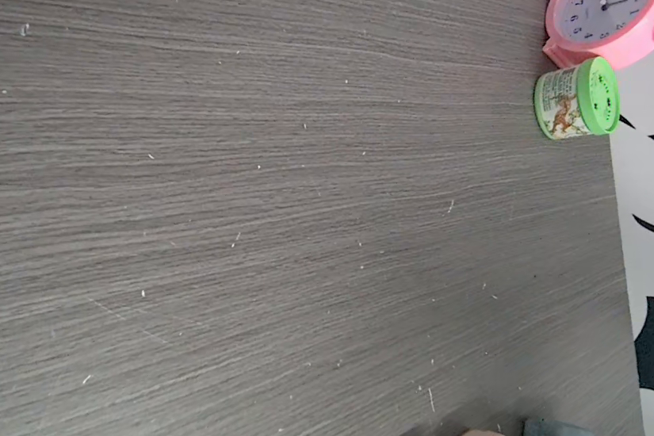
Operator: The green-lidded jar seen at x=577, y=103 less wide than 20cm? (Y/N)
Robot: Y
